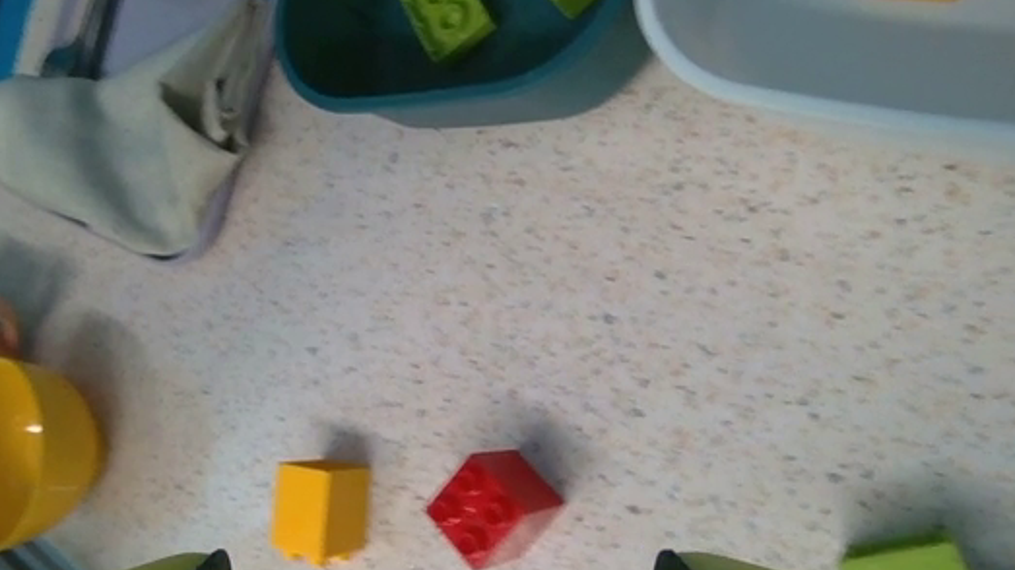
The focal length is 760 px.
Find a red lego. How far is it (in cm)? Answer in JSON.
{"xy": [495, 506], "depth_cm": 27.6}
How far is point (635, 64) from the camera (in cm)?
29.8
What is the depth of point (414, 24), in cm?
35.3
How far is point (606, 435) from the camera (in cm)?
29.9
